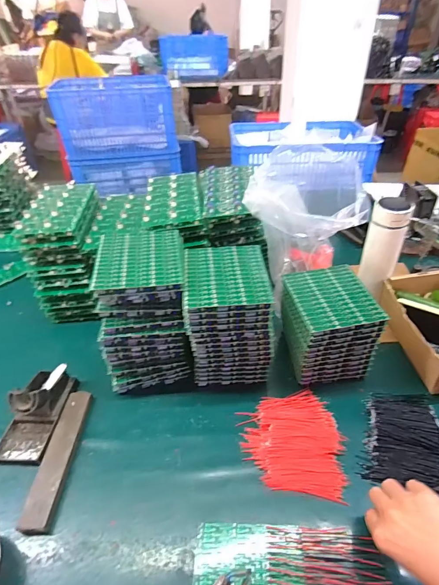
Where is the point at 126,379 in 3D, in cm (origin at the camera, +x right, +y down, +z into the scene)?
(-15.1, 14.4, 55.9)

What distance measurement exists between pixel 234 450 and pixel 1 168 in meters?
0.882

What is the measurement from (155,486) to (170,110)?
173.3 centimetres

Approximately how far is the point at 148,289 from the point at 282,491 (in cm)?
33.1

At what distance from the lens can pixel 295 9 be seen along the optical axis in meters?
1.652

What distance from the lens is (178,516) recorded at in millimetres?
423

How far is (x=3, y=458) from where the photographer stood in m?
0.491

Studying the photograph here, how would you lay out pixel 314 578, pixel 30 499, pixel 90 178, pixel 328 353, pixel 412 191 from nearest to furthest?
pixel 314 578, pixel 30 499, pixel 328 353, pixel 412 191, pixel 90 178

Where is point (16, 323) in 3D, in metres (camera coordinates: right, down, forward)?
(-0.421, 0.067, 0.735)

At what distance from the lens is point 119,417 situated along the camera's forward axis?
0.553m

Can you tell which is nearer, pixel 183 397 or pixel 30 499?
pixel 30 499

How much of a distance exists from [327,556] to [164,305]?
0.385 metres

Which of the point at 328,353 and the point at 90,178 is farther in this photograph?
the point at 90,178

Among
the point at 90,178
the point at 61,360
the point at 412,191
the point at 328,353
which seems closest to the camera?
the point at 328,353

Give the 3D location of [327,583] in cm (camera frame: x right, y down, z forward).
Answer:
(11.8, 32.1, 34.9)

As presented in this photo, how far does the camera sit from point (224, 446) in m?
0.497

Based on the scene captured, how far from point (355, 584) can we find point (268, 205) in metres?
0.505

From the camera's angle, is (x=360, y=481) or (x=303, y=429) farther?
(x=303, y=429)

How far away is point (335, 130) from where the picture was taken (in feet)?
5.062

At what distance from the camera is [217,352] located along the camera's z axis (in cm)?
53.2

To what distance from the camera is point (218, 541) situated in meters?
0.388

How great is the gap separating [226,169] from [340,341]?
0.464 meters

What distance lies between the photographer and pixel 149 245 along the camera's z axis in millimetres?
558
